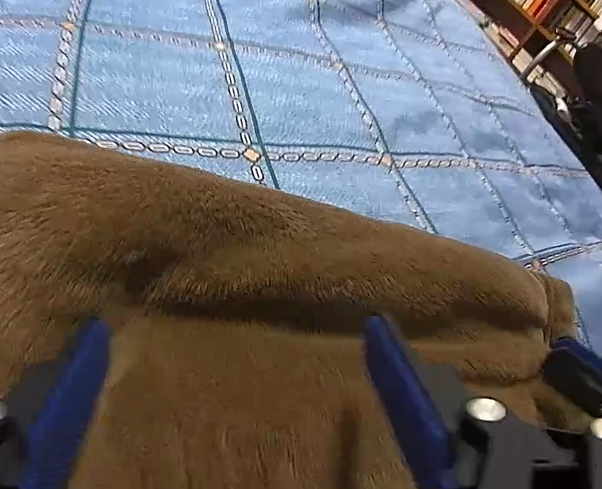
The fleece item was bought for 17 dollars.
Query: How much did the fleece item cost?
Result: 17 dollars
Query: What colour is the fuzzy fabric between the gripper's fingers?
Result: The fuzzy fabric is brown.
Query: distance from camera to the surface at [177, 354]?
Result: 4.6 inches
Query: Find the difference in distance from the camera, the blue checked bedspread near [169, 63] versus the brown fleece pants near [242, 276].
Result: 6.9 inches
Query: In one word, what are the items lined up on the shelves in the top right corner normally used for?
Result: Reading
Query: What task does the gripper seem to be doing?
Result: It seems to be handling a soft piece of fabric, perhaps to fold or move it.
